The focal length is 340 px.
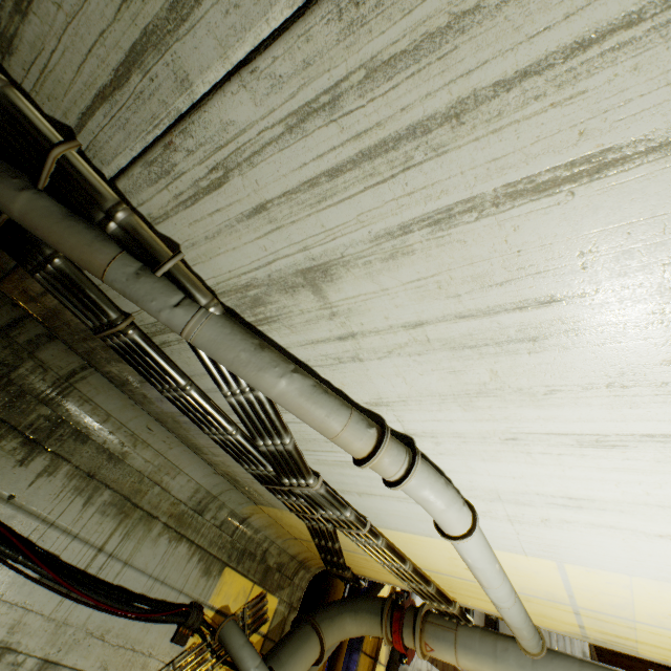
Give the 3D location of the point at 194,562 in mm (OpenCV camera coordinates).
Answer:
(-1778, 2862, 4230)

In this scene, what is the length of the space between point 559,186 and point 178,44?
4.30ft

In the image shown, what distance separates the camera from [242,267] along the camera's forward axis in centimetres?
170

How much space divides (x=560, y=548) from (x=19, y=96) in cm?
412

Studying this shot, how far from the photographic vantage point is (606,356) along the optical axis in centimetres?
135

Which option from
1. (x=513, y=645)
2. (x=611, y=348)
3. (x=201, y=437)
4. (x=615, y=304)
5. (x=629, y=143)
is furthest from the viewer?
(x=513, y=645)

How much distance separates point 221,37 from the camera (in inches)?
41.8

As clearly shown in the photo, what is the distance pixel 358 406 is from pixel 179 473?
3139mm

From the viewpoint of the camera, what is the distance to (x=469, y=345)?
155cm

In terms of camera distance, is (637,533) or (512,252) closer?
(512,252)

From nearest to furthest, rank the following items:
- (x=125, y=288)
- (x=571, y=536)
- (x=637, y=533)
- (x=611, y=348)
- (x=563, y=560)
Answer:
(x=611, y=348) → (x=125, y=288) → (x=637, y=533) → (x=571, y=536) → (x=563, y=560)

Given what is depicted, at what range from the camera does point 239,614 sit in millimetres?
4543

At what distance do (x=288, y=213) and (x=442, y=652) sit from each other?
5.92 meters

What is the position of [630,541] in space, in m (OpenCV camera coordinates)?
(1.90, 1.33, 2.16)

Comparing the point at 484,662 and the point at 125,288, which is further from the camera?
the point at 484,662

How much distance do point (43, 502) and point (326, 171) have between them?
397 centimetres

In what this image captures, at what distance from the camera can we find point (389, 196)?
122cm

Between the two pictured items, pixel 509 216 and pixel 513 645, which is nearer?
pixel 509 216

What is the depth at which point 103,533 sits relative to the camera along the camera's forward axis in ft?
11.5

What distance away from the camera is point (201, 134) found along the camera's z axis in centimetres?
130

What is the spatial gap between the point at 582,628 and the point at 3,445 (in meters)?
5.99

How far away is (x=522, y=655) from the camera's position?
4082mm

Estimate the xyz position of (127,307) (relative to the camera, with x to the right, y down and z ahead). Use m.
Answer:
(-1.45, -0.19, 2.34)
